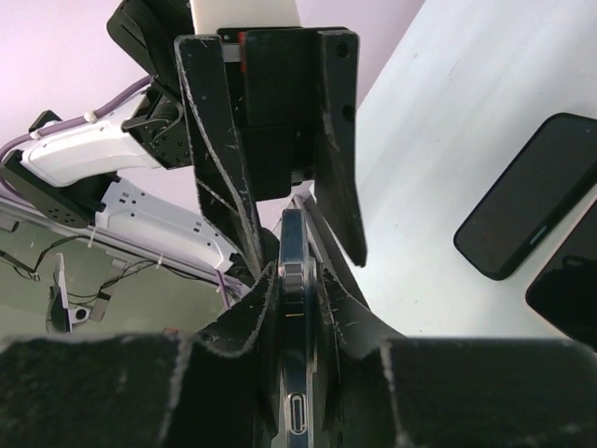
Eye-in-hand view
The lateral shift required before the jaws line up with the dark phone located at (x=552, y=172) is 20.9 cm to the right.
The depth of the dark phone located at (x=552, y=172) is 30.0 cm.
